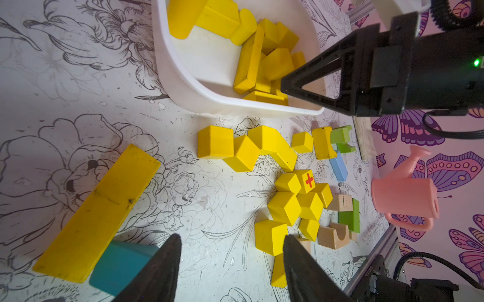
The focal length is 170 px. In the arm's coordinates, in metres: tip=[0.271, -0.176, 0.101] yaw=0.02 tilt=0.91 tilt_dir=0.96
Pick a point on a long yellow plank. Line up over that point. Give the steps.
Long yellow plank: pixel (68, 261)
Where the gripper would land: (177, 221)
Offset right in the image ≈ -0.075 m
Offset up in the image ≈ -0.014 m
Image right, in the arm's axes = (cos(yaw), sin(yaw)) = (cos(0.02), sin(0.02)) = (1.000, 0.020)
Image up, in the arm's axes = (-sin(yaw), cos(yaw)) = (-0.020, 1.000)
Move = offset right × image right + offset up × image up = -0.075 × (1.000, 0.020) + (-0.014) × (-0.020, 1.000) = (-0.075, -0.015) m
New position = tip + move = (0.271, -0.176) + (-0.075, -0.015) = (0.196, -0.191) m
Length of the move = √((-0.075)² + (-0.015)²) = 0.076 m
Lined up before moving (within 0.02 m)? 0.076 ≥ 0.02, so no
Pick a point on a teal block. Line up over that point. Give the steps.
Teal block: pixel (125, 257)
Where the gripper would land: (177, 221)
Offset right in the image ≈ -0.043 m
Offset up in the image ≈ -0.018 m
Image right, in the arm's axes = (cos(yaw), sin(yaw)) = (cos(0.02), sin(0.02)) = (1.000, 0.020)
Image up, in the arm's axes = (-sin(yaw), cos(yaw)) = (-0.020, 1.000)
Move = offset right × image right + offset up × image up = -0.043 × (1.000, 0.020) + (-0.018) × (-0.020, 1.000) = (-0.043, -0.019) m
New position = tip + move = (0.271, -0.176) + (-0.043, -0.019) = (0.228, -0.195) m
Length of the move = √((-0.043)² + (-0.019)²) = 0.047 m
Lined up before moving (within 0.02 m)? 0.047 ≥ 0.02, so no
